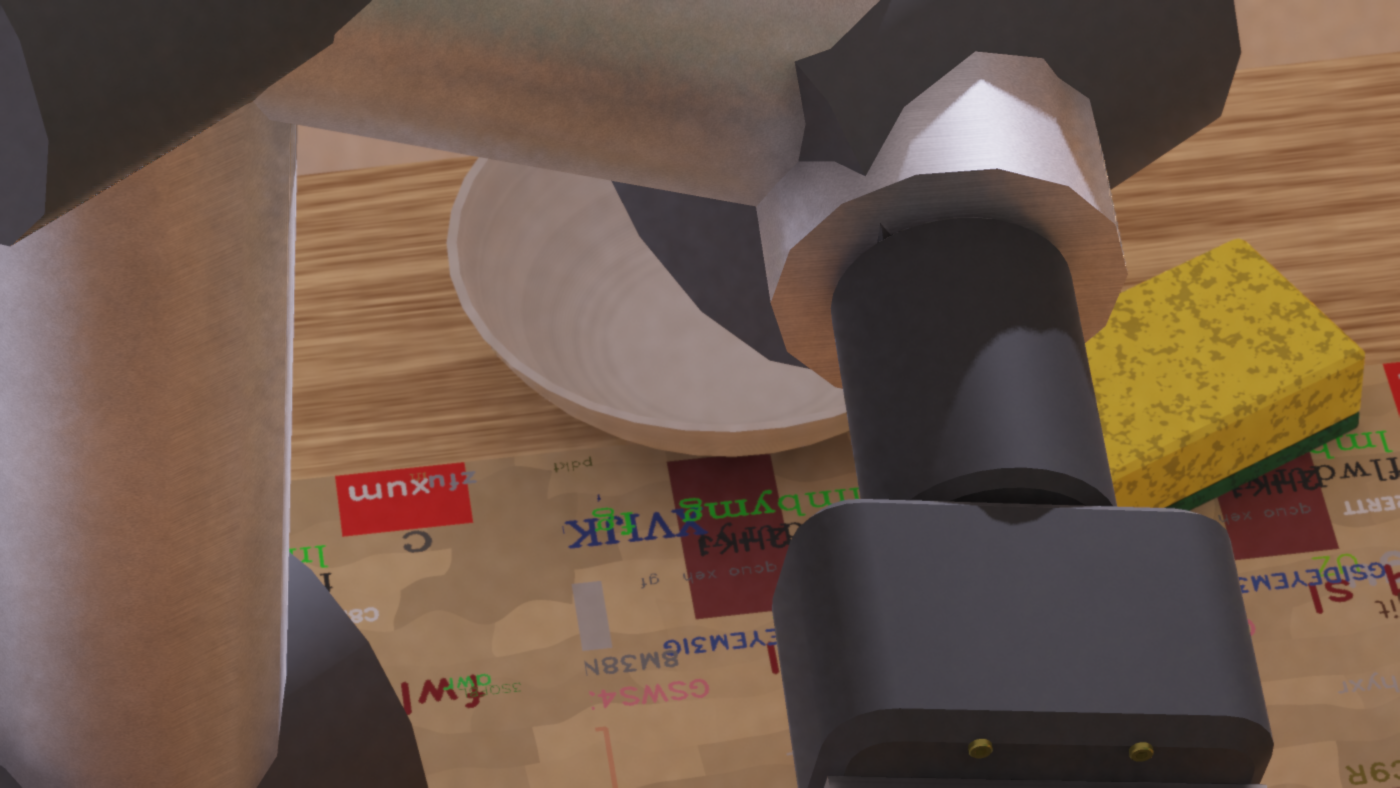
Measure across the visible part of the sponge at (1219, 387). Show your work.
Physical span ≈ 6.9 cm
Edges: (1163, 272), (1262, 473)
Span in pixels = √((1262 - 1163)² + (473 - 272)²) = 224 px
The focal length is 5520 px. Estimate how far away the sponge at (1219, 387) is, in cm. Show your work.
Depth = focal length · physical span / span in pixels = 5520 · 6.9 / 224 = 170.0 cm
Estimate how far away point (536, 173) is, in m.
1.71
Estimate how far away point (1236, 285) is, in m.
1.67
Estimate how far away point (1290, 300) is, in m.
1.66
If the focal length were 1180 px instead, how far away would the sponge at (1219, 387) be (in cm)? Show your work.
Depth = focal length · physical span / span in pixels = 1180 · 6.9 / 224 = 36.3 cm
